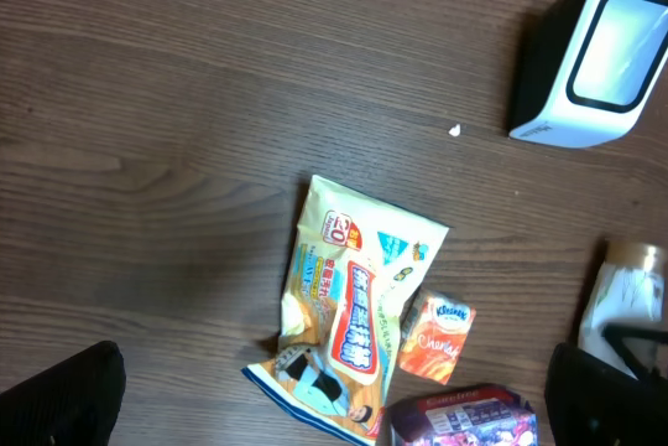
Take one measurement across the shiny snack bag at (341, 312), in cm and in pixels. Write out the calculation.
Real size ≈ 18.8 cm
Edge pixels: (303, 421), (382, 202)
Size in the image = √((382 - 303)² + (421 - 202)²) = 233 px
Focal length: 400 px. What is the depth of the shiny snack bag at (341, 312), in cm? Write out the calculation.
Depth = focal length · real size / size in the image = 400 · 18.8 / 233 = 32.3 cm
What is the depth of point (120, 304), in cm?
33.2
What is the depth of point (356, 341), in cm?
31.1
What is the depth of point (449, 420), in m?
0.344
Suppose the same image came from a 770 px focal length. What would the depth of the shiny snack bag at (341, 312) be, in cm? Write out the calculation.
Depth = focal length · real size / size in the image = 770 · 18.8 / 233 = 62.1 cm
